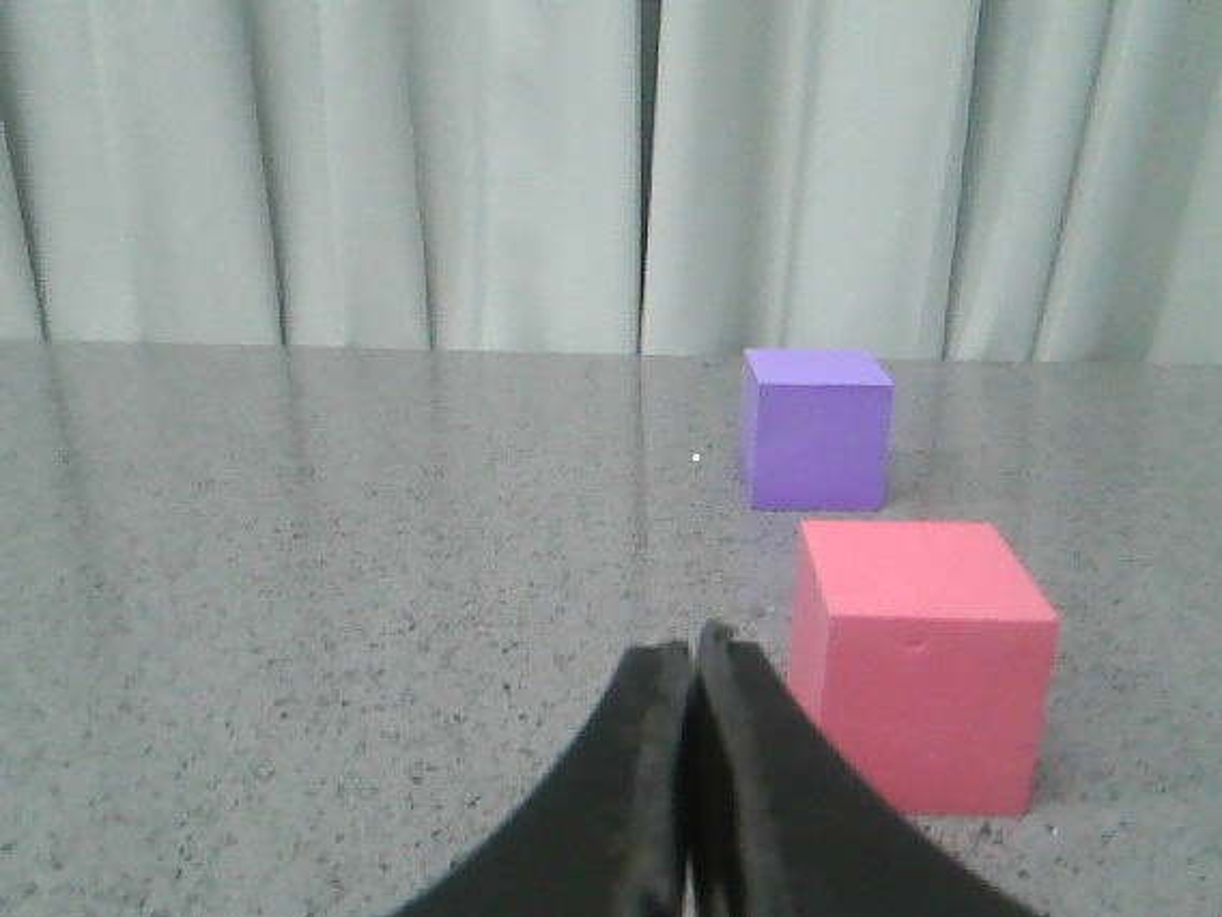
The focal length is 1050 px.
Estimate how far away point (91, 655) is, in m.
0.35
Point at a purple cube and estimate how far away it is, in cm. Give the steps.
Location: (814, 427)
Opposite edges: (743, 430), (891, 430)
Size in the image = 891 - 743 = 148 px
Physical size ≈ 6.6 cm
Distance from the camera = focal length · physical size / size in the image = 1050 · 6.6 / 148 = 46.8 cm
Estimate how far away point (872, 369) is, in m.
0.48
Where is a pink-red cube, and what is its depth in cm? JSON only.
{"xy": [924, 666], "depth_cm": 27.0}
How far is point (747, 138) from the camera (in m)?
0.69
